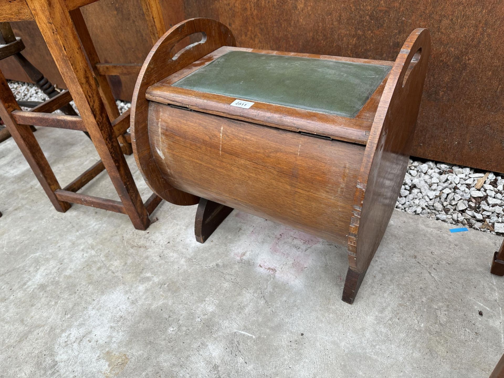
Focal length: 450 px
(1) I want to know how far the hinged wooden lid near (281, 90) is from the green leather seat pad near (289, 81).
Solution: approximately 0.042m
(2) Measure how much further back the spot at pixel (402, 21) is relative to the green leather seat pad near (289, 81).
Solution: approximately 0.238m
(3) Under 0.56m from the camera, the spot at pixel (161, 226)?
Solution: nope
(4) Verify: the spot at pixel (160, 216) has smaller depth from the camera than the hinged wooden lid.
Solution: nope
